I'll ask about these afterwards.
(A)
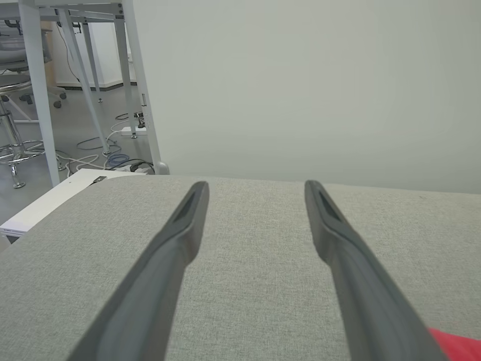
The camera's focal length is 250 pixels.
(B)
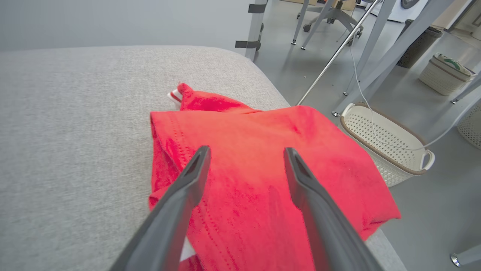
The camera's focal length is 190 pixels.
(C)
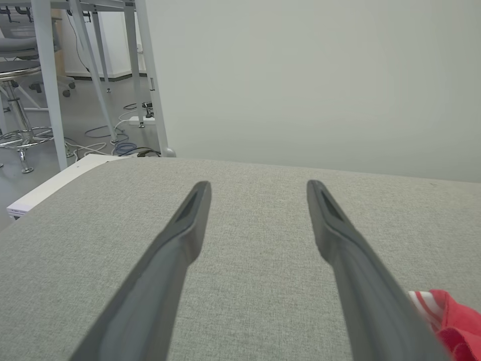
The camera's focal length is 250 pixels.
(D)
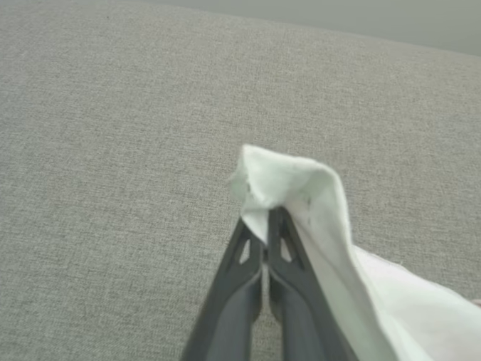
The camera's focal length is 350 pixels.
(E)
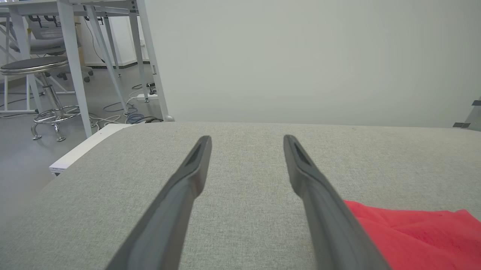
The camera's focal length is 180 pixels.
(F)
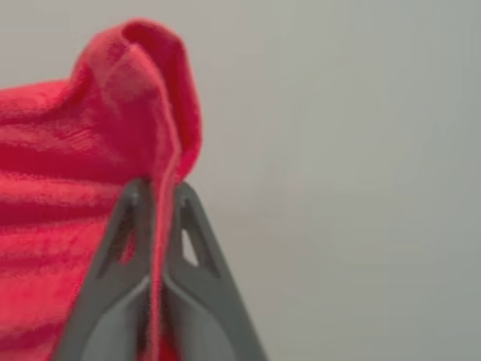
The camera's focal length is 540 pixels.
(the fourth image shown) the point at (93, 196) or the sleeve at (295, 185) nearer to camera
the sleeve at (295, 185)

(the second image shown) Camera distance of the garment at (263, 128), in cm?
roughly 18.6 centimetres

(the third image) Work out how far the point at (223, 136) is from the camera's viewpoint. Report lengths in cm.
roughly 71.6 centimetres

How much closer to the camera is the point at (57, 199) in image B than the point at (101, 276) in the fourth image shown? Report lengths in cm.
5.0 centimetres

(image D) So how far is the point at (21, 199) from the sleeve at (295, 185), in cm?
roughly 18.0 centimetres

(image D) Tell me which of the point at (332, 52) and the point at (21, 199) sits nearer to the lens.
the point at (21, 199)

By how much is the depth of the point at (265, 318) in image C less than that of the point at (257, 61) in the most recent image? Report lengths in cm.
15.0 centimetres

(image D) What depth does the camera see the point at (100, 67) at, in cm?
roughly 28.9 centimetres

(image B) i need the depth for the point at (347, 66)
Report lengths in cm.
roughly 164.1 centimetres

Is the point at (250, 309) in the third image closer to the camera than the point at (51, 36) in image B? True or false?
true

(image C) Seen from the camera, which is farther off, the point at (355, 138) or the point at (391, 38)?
the point at (355, 138)

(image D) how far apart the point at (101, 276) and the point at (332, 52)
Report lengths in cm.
roughly 28.8 centimetres

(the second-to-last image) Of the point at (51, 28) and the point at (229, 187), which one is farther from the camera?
the point at (51, 28)

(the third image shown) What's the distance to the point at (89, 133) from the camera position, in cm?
roughly 158.0 centimetres

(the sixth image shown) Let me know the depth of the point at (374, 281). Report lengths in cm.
roughly 40.2 centimetres

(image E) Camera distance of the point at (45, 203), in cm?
roughly 27.0 centimetres

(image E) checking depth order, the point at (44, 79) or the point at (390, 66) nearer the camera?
the point at (390, 66)

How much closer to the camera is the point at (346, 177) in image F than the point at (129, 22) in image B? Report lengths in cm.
6.3 centimetres

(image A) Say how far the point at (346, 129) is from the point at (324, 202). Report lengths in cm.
roughly 58.7 centimetres

